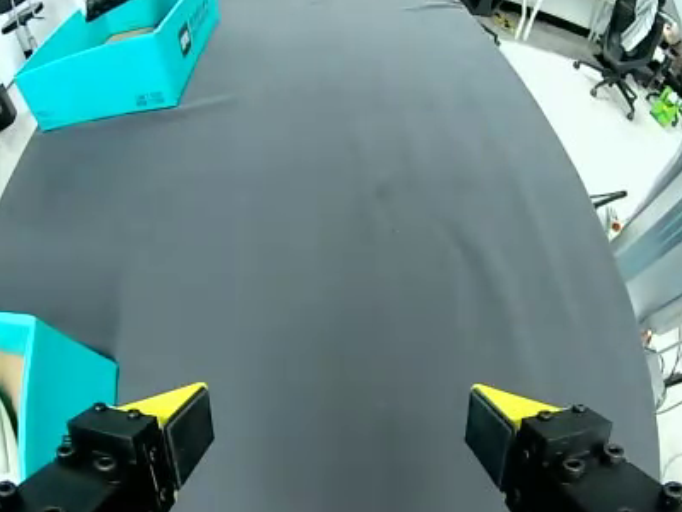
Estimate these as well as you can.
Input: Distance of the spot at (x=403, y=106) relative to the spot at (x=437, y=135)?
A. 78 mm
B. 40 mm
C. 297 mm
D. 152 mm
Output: A
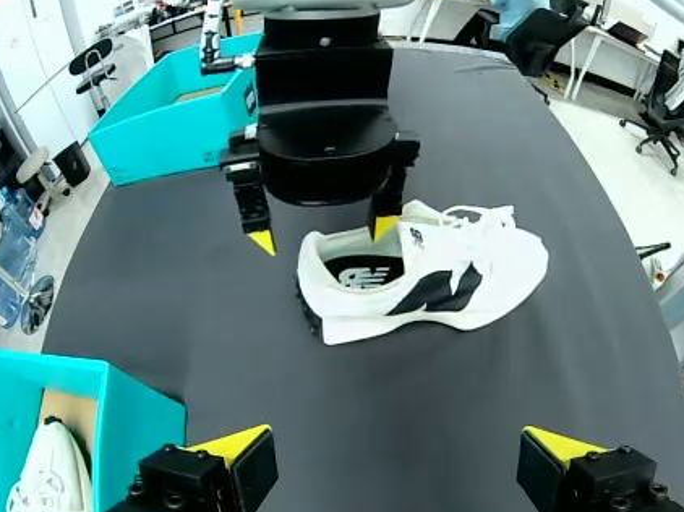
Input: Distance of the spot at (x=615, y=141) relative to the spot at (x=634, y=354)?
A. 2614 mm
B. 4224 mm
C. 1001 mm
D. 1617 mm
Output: A
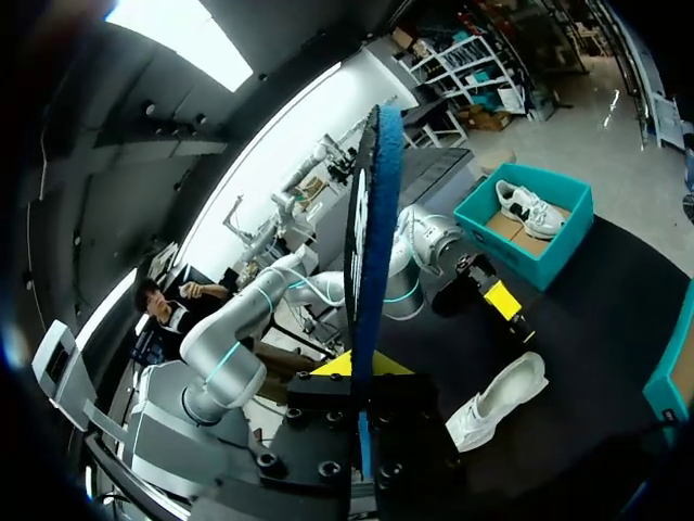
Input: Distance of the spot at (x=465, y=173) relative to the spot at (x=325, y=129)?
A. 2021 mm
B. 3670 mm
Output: B
